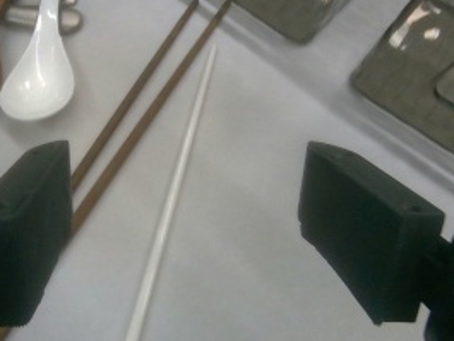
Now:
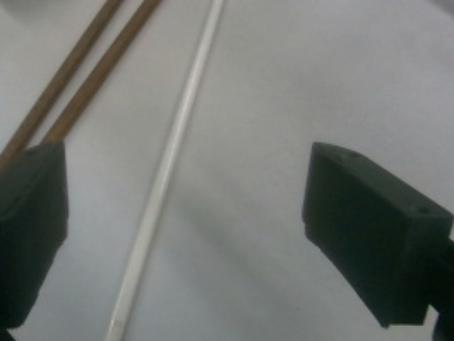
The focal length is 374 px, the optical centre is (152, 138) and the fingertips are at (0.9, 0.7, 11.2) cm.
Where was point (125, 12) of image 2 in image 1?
[114, 145]
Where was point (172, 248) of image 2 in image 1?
out of view
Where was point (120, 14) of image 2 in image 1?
[111, 144]
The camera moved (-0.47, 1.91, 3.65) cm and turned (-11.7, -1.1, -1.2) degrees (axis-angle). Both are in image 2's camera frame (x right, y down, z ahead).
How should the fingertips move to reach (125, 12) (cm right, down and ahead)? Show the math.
In image 1: (114, 145)
Lens distortion: small
Corrected for the turn = (114, 145) rotated by (11.7, 1.1, 1.2) degrees = (121, 67)
Shift in y = 67 − 12 = 55 px
Pixels from centre = 67 − 138 = -71 px
Depth = (focal length × move down − pixels from centre × move ahead) / shift = (374 × 1.91 − (-71) × 3.65) / 55 = (714.34 − (-259.15)) / 55 = 973.49 / 55 = 17.7 cm
Right of the camera = (x − centre x) × depth / focal length = (125 − 152) × 17.7 / 374 = -1.3 cm
Down from the camera = (y − centre y) × depth / focal length = (12 − 138) × 17.7 / 374 = -6.0 cm
From the fingertips = (right, down, depth) − fingertips = (-1.3, -6.0, 17.7) − (0.9, 0.7, 11.2) = (-2.2, -6.7, 6.5) cm
Would closing now pinch that exact spot? no
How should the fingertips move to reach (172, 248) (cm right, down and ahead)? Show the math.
In image 1: out of view, so can't triangulate
Depth ≈ 15.6 cm
Right of the camera = (x − centre x) × depth / focal length = (172 − 152) × 15.6 / 374 = 0.8 cm
Down from the camera = (y − centre y) × depth / focal length = (248 − 138) × 15.6 / 374 = 4.6 cm
From the fingertips = (right, down, depth) − fingertips = (0.8, 4.6, 15.6) − (0.9, 0.7, 11.2) = (-0.1, 3.9, 4.4) cm
Would closing now pinch that exact spot? no
